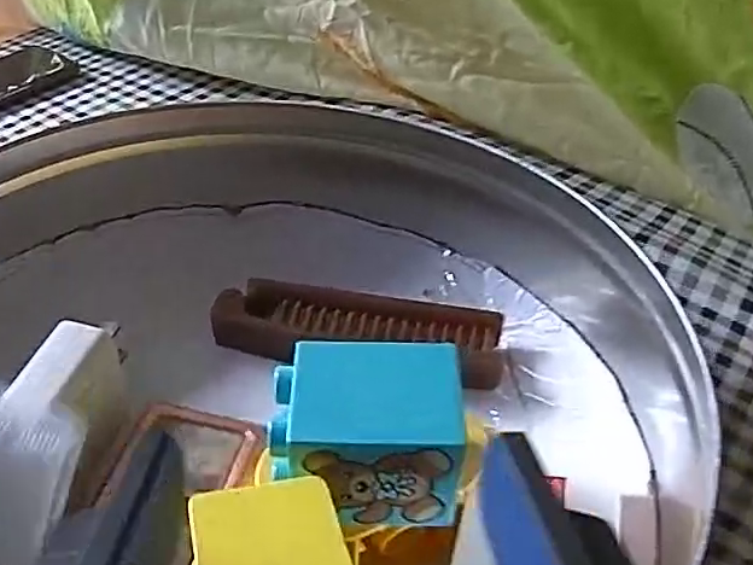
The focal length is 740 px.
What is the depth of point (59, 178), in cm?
27.9
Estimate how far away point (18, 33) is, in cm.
56.8
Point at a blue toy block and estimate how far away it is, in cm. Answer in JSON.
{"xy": [369, 415], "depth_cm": 15.6}
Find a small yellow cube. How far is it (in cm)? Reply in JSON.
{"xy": [269, 552], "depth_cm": 13.4}
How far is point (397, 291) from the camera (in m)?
0.283
